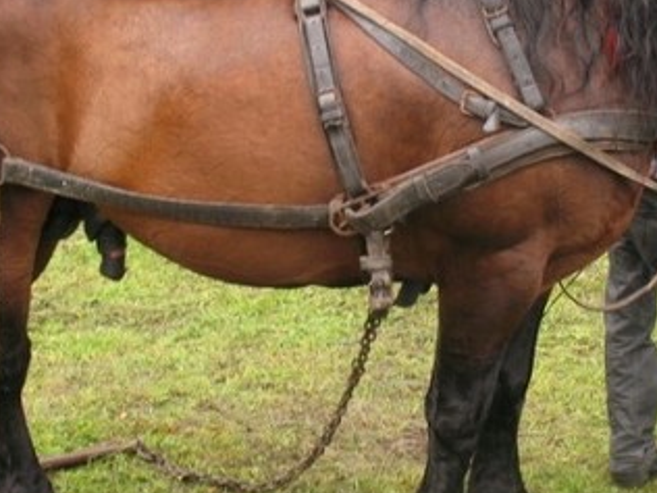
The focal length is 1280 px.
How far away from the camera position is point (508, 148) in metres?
3.20

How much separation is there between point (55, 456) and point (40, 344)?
4.22 feet

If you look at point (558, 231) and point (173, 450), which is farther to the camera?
point (173, 450)

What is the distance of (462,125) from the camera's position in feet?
10.7

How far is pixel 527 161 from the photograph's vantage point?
10.6ft

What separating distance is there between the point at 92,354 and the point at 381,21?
9.43ft

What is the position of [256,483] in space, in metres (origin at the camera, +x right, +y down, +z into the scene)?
(-0.22, 0.75, 4.19)

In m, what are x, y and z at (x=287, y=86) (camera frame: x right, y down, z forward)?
(-0.11, -0.42, 3.35)

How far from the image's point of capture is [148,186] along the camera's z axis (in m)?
3.53

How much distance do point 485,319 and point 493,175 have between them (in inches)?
17.0

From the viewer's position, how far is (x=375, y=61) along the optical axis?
10.9 ft

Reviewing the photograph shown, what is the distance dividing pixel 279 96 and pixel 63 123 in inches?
27.0

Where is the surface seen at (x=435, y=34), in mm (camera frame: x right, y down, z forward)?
(278, -555, 3313)

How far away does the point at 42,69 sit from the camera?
11.9ft

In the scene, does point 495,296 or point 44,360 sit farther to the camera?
point 44,360

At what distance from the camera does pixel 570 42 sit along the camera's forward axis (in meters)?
3.29

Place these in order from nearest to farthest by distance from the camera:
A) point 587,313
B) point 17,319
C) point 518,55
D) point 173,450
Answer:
1. point 518,55
2. point 17,319
3. point 173,450
4. point 587,313

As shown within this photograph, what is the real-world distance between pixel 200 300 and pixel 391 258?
9.94 feet

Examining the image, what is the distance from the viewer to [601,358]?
18.2ft

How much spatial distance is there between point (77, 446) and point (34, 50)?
5.68 feet

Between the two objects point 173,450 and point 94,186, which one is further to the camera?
point 173,450

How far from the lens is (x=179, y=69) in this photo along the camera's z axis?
3.44 meters

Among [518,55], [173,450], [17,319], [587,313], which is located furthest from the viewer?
[587,313]
